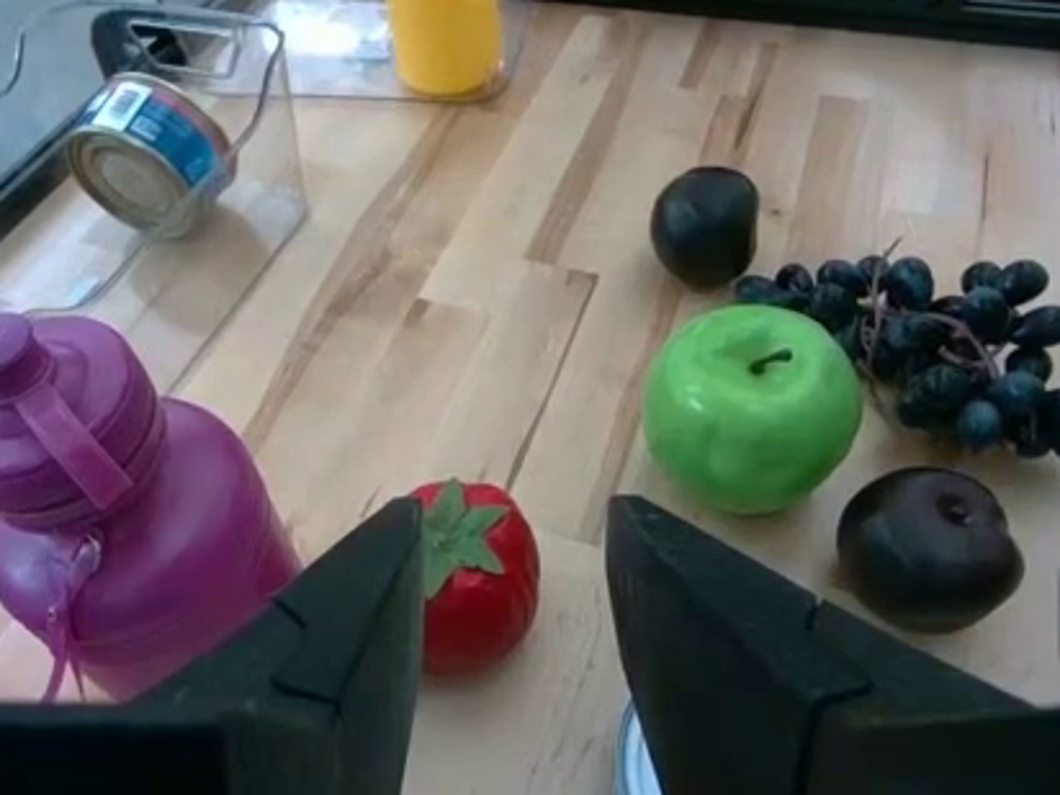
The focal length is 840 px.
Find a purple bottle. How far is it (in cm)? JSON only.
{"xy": [137, 541], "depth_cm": 19.8}
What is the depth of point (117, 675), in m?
0.212
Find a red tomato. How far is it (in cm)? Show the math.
Location: (474, 528)
Endpoints: (472, 485), (486, 665)
Apparent span = √((486 − 472)² + (665 − 485)²) = 181 px
Actual span ≈ 6.1 cm
Depth = focal length × actual span / apparent span = 840 × 6.1 / 181 = 28.3 cm
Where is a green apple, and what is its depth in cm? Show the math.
Location: (755, 387)
Endpoints: (676, 331), (825, 481)
Apparent span = √((825 − 676)² + (481 − 331)²) = 211 px
Actual span ≈ 7.7 cm
Depth = focal length × actual span / apparent span = 840 × 7.7 / 211 = 30.7 cm
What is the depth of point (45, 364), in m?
0.175
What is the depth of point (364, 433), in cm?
39.0
